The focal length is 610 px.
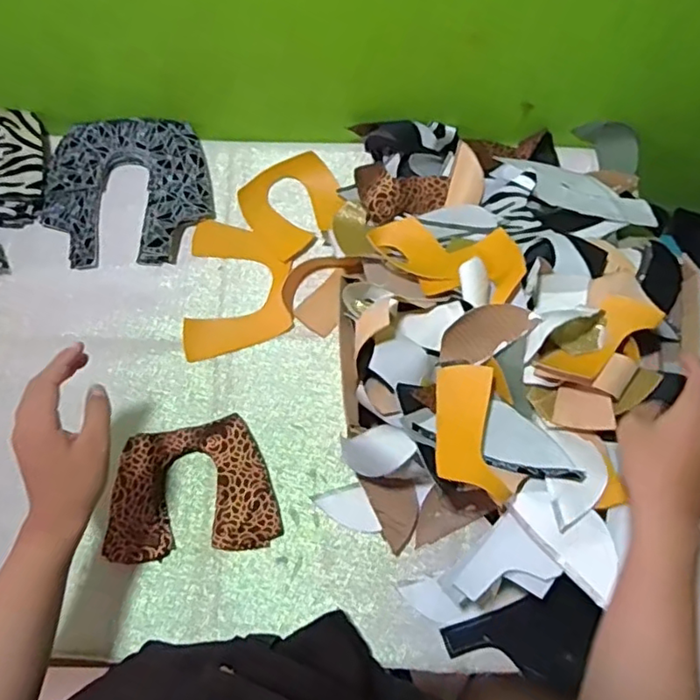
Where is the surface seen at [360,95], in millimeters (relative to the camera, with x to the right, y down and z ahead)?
(13, -302, 713)

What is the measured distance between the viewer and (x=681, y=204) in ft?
2.98

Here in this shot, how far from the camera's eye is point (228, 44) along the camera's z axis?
2.231ft

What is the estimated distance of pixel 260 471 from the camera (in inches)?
24.61

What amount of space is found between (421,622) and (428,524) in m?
0.09

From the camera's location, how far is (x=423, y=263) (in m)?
0.64

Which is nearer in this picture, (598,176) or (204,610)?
(204,610)

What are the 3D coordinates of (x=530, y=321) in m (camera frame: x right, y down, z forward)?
(0.162, -0.026, 0.544)

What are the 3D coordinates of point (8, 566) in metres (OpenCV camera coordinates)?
(-0.250, 0.158, 0.442)

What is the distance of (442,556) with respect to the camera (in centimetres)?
61.8

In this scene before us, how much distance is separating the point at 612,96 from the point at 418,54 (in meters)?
0.25

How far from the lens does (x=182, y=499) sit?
0.63m

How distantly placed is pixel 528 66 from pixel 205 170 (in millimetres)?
394

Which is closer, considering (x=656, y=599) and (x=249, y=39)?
(x=656, y=599)

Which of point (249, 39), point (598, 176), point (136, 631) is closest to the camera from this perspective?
point (136, 631)

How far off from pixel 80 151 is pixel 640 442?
69.0cm

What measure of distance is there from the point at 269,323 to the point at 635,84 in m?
0.51

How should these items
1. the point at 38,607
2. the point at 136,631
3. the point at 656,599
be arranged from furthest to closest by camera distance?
the point at 136,631
the point at 38,607
the point at 656,599

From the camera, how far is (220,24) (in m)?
0.66

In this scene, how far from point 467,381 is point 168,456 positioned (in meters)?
0.32

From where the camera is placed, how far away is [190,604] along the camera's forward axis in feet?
1.96

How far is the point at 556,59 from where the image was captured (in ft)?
2.16

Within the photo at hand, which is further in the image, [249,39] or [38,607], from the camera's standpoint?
[249,39]
